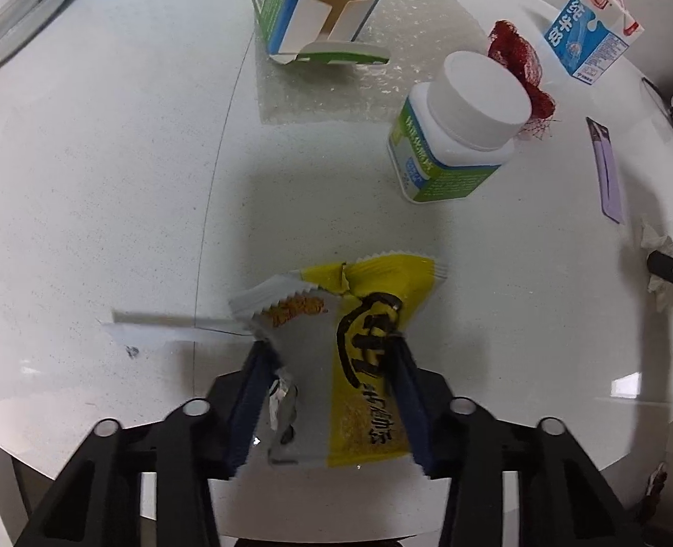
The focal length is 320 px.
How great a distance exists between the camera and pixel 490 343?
0.458 ft

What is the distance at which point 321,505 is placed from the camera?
11.7 cm

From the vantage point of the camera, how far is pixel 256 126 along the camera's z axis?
14.8 cm

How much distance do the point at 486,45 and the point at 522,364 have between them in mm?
239

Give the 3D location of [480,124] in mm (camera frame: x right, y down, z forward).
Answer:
(49, -50, 90)

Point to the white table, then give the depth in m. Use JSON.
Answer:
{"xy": [75, 194], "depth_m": 0.131}

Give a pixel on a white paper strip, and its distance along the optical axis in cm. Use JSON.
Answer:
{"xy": [166, 332], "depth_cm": 12.5}

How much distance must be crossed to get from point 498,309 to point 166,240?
0.164 metres

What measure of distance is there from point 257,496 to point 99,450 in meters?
0.088

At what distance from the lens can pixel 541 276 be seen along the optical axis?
0.150 metres

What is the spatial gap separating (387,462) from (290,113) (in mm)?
179

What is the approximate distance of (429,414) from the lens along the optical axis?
0.075m

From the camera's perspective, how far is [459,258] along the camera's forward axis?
146 millimetres

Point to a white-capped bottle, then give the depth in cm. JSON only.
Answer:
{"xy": [454, 132], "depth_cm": 9.9}

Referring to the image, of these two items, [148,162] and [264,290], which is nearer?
[264,290]

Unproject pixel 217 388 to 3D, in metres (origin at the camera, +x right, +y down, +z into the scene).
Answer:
(-0.035, 0.034, 0.085)

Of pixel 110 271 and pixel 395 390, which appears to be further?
pixel 110 271

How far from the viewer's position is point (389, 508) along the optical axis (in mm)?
119

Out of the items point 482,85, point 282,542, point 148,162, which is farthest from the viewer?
point 148,162

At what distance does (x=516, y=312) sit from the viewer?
0.473 ft
